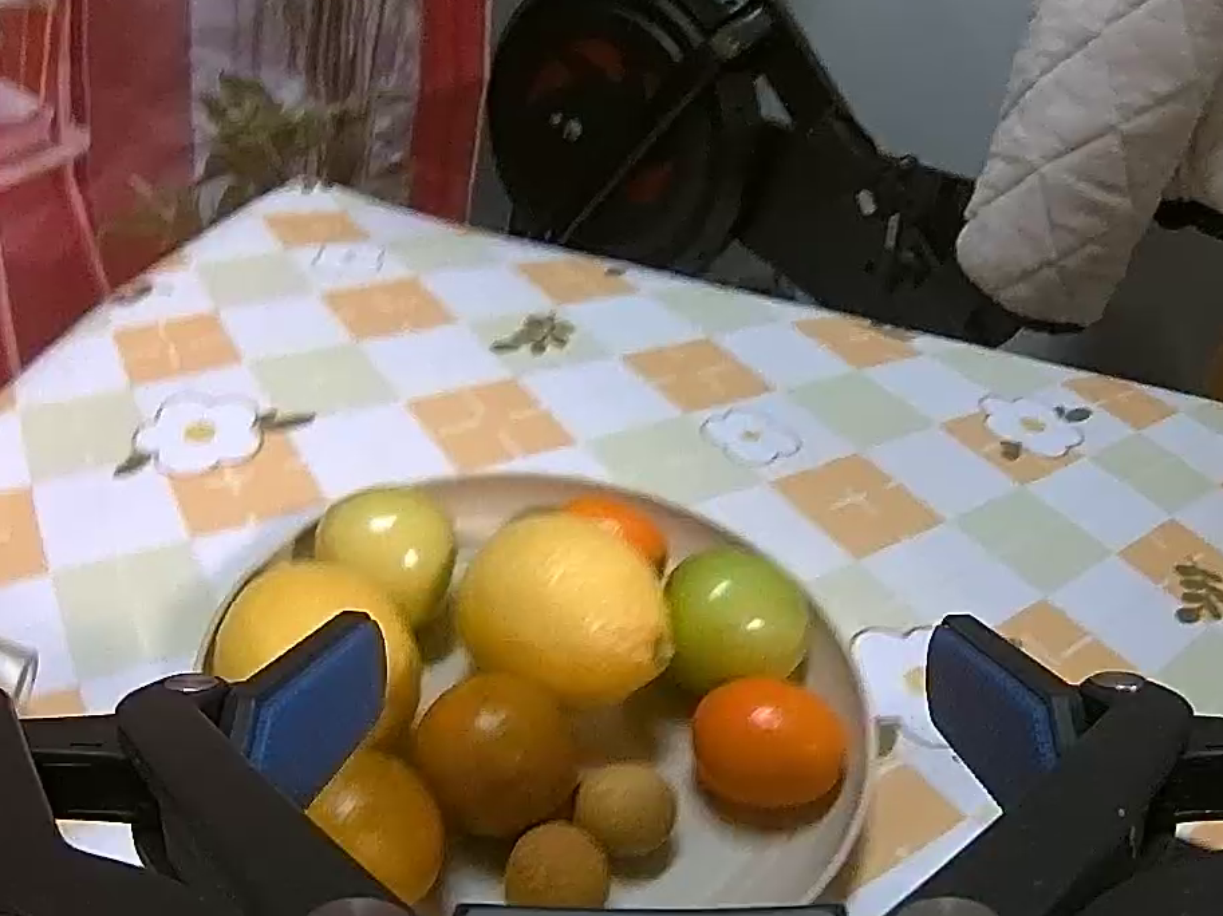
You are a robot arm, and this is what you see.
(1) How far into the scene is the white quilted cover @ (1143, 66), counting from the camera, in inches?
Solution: About 29.6 inches.
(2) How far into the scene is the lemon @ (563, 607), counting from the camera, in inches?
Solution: About 10.4 inches.
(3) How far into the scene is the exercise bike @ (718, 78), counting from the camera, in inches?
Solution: About 48.1 inches.
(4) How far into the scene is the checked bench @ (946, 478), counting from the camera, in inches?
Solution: About 17.2 inches.
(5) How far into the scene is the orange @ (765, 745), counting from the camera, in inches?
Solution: About 10.2 inches.
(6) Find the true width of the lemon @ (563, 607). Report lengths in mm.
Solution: About 61 millimetres.
